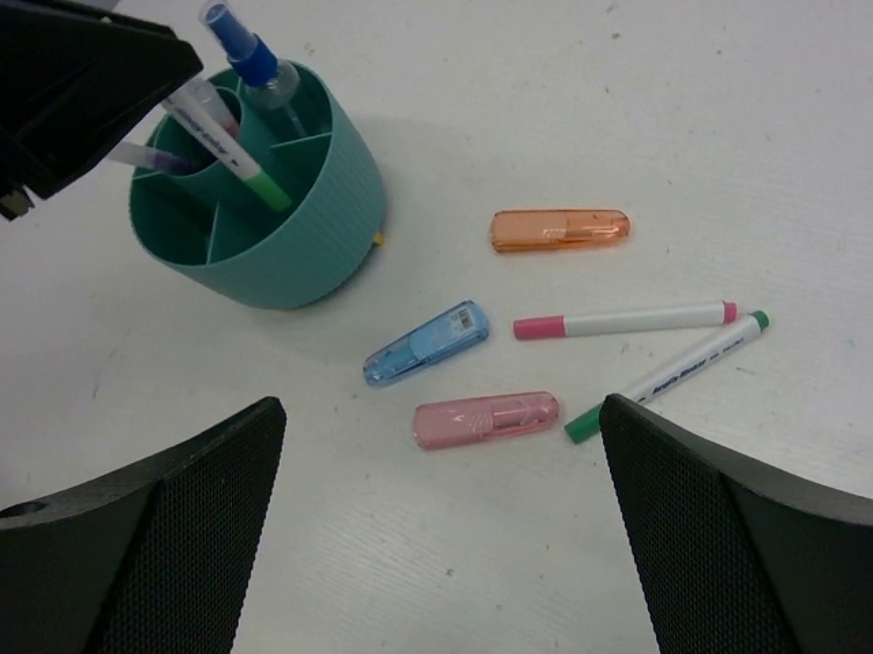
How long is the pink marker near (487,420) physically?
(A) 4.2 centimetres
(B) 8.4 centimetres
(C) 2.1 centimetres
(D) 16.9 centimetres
B
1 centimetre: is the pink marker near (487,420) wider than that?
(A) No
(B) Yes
B
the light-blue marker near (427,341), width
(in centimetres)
2.4 centimetres
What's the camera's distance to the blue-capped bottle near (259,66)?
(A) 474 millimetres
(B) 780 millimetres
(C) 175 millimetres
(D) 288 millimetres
D
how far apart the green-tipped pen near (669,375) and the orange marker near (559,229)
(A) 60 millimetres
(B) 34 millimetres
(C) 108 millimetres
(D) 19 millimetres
C
